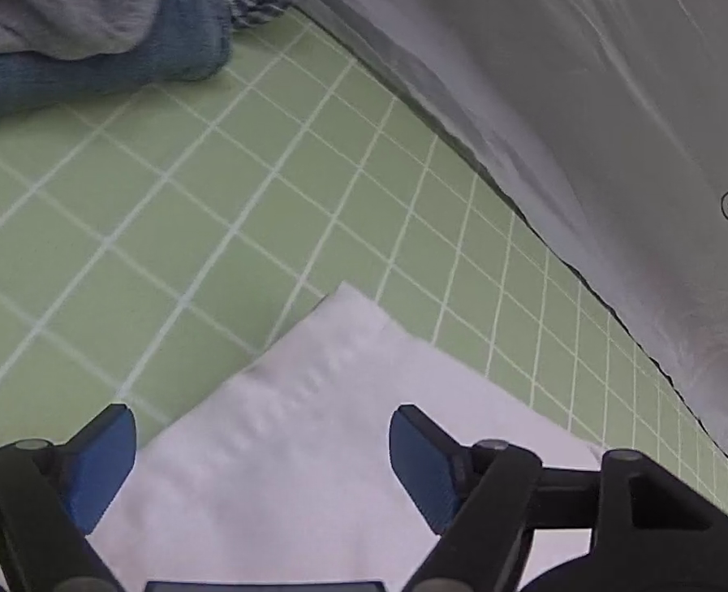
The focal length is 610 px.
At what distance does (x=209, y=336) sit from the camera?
22.7cm

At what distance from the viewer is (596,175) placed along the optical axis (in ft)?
1.329

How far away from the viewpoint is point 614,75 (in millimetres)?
353

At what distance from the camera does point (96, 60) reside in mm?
218

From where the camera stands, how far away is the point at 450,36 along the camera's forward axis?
0.382 metres

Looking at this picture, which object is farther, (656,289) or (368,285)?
(656,289)

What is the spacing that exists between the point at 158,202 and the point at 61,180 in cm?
4.3

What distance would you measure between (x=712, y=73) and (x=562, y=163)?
5.15 inches

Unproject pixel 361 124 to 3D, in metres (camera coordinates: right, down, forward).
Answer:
(0.000, -0.103, 0.353)

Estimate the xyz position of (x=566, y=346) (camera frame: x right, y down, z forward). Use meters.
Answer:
(0.134, 0.034, 0.379)

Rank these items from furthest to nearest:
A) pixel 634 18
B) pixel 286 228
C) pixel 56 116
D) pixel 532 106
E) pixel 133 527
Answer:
pixel 532 106 → pixel 634 18 → pixel 286 228 → pixel 56 116 → pixel 133 527

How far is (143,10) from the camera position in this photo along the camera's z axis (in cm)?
22.1

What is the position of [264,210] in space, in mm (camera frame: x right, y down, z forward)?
(-46, -40, 274)

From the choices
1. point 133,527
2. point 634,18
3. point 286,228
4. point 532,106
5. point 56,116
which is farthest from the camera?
point 532,106

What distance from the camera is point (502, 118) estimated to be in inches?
15.92

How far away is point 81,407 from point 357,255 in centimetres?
15.7

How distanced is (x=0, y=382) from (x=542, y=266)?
34.3 cm

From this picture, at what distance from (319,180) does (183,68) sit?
0.297 feet

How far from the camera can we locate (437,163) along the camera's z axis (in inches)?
15.12

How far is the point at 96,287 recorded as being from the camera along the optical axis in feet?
0.678

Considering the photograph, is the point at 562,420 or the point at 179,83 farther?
the point at 562,420

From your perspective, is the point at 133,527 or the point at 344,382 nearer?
the point at 133,527
